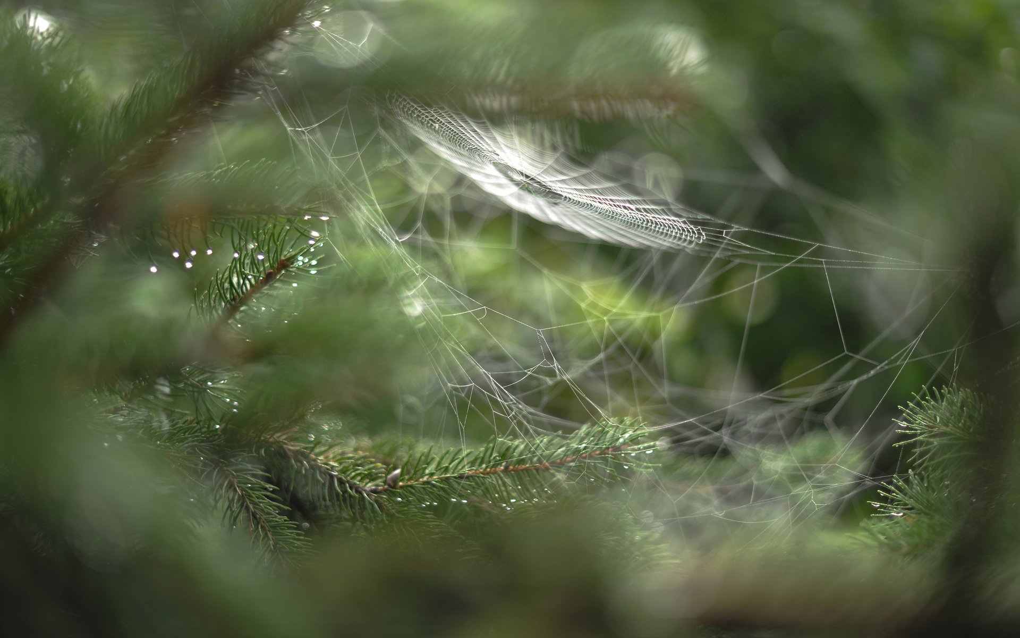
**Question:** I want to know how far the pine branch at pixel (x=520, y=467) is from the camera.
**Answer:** Approx. 26.5 cm.

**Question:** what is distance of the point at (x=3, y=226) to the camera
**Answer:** Approx. 21.9 cm.

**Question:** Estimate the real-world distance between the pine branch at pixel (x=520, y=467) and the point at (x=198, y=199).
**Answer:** Approx. 13.9 cm.

